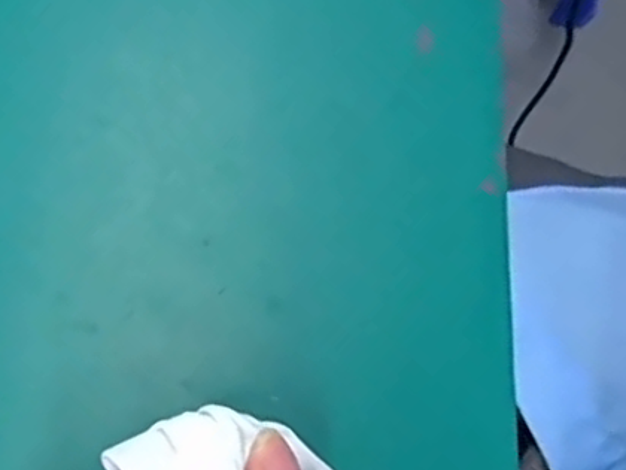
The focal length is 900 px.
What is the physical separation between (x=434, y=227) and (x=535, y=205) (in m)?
0.112

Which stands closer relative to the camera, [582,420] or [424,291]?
[424,291]

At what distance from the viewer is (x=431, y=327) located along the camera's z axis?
309mm

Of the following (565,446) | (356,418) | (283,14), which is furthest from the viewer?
(565,446)

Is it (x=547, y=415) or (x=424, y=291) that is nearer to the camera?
(x=424, y=291)

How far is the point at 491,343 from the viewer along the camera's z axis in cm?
31.0

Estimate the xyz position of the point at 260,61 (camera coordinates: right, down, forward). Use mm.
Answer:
(-19, -62, 322)

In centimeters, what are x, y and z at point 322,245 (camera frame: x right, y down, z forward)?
(0.3, 0.4, 31.1)

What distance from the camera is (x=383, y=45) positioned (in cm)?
33.0

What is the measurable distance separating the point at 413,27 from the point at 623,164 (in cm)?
110.9

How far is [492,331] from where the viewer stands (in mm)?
311

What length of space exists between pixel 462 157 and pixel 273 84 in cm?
7.1

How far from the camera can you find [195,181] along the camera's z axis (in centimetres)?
30.5

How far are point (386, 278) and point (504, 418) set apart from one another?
58 millimetres

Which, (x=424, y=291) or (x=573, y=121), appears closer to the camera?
(x=424, y=291)

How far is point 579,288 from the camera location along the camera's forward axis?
40.3 cm

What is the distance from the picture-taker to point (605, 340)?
0.396 metres

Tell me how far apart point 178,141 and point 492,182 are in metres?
0.109

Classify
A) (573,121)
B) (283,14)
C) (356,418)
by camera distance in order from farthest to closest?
(573,121) → (283,14) → (356,418)

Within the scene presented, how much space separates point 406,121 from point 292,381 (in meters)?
0.100

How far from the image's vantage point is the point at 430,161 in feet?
1.062

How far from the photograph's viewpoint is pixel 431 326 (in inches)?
12.19

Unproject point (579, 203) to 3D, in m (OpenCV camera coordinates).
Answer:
(0.115, -0.014, 0.420)
